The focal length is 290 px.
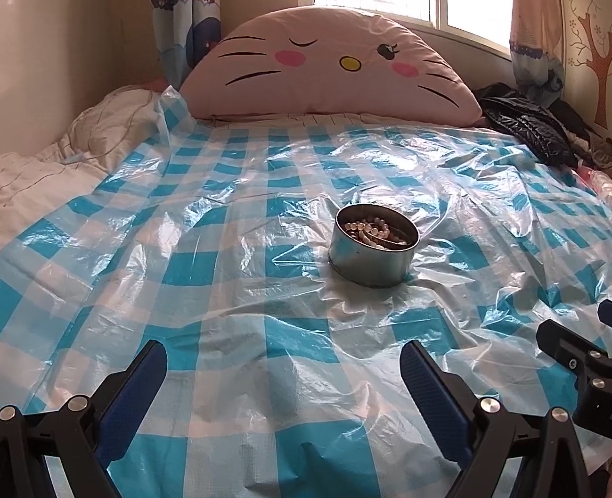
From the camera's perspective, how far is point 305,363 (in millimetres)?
194

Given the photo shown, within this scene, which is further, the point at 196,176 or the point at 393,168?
the point at 393,168

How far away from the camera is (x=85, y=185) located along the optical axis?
379 millimetres

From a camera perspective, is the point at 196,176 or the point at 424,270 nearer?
the point at 424,270

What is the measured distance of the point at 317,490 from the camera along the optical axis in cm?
11.8

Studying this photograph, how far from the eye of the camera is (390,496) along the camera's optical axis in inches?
4.26

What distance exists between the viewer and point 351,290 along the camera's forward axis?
0.939 feet

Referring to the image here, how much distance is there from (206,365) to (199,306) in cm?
7.4

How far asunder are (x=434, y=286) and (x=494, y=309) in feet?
0.251

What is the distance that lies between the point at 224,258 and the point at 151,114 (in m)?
0.545

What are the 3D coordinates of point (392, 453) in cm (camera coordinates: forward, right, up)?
(12.9, 5.2, -11.4)

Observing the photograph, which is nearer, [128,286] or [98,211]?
[128,286]

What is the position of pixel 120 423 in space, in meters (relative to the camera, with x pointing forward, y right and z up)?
(0.059, -0.052, -0.050)

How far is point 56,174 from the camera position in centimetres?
33.1

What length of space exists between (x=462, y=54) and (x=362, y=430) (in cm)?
145.8

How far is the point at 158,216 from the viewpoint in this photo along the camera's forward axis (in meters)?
0.362

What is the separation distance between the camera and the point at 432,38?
3.075 feet

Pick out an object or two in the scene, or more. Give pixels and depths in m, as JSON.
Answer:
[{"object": "round metal tin", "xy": [374, 252], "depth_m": 0.281}, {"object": "pink cat-face cushion", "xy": [326, 68], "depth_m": 0.819}, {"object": "blue-and-white checked plastic sheet", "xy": [208, 313], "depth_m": 0.250}]
